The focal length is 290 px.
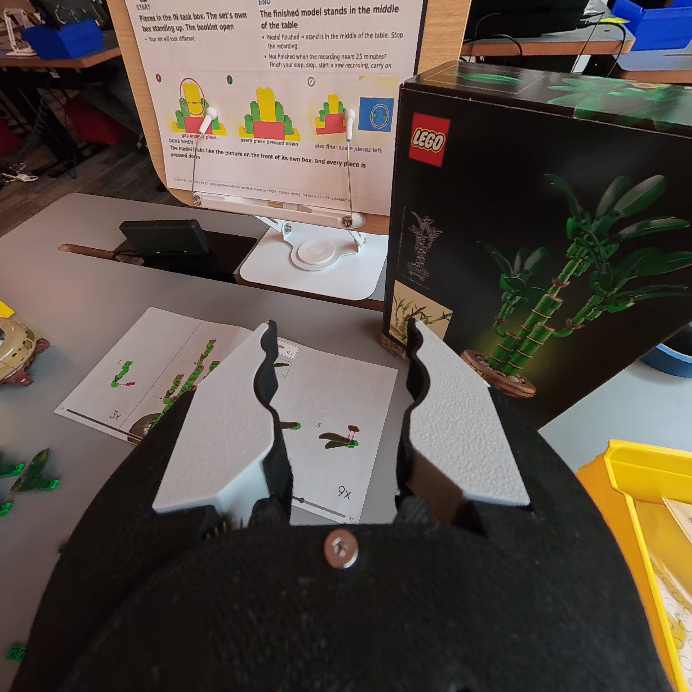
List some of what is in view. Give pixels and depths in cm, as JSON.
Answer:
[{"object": "open instruction booklet", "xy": [337, 393], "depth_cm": 34.7}, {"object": "sheet stand", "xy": [314, 258], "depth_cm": 47.1}]

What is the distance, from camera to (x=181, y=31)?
10.74 inches

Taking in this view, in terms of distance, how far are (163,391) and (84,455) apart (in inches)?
3.90

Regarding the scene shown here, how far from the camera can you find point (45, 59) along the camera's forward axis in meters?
1.481

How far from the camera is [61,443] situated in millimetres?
333

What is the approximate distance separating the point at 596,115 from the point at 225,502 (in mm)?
202

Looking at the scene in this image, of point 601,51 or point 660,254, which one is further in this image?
point 601,51

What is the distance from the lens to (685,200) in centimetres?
12.5

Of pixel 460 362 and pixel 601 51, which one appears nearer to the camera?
pixel 460 362

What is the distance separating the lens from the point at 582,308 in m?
0.181

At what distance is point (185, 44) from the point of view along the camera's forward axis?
277mm

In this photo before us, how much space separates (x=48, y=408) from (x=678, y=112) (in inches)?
23.08

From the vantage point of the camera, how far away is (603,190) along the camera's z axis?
14.0cm

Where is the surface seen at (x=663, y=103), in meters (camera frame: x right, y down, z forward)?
(0.140, -0.107, 0.128)

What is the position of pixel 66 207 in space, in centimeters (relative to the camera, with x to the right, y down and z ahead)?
(-61.4, -30.4, 63.8)

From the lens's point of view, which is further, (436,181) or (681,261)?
(436,181)

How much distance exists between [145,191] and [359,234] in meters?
2.425

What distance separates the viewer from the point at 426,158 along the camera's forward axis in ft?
0.614
